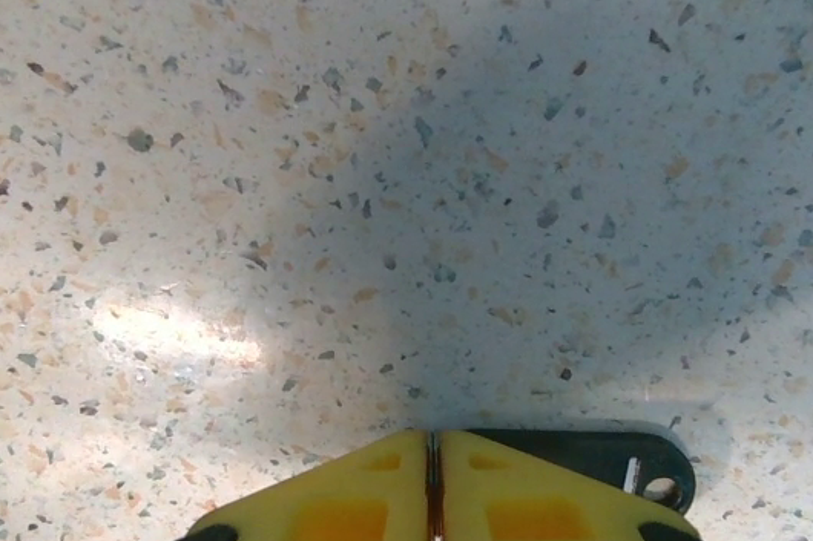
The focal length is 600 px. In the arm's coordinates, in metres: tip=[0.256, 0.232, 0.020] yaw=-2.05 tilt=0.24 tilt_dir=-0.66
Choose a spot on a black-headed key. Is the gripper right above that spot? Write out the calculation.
Black-headed key: pixel (608, 454)
Where the gripper would land: (431, 428)
Offset right in the image ≈ 0.030 m
Offset up in the image ≈ -0.004 m
Image right, in the arm's axes = (cos(yaw), sin(yaw)) = (cos(-2.05), sin(-2.05)) = (-0.461, -0.887)
Image up, in the arm's axes = (-sin(yaw), cos(yaw)) = (0.887, -0.461)
Move = offset right × image right + offset up × image up = 0.030 × (-0.461, -0.887) + (-0.004) × (0.887, -0.461) = (-0.017, -0.025) m
Target = tip + move = (0.256, 0.232) + (-0.017, -0.025) = (0.239, 0.207) m
Length of the move = √((-0.017)² + (-0.025)²) = 0.030 m
Lined up (within 0.02 m)? 0.030 ≥ 0.02, so no
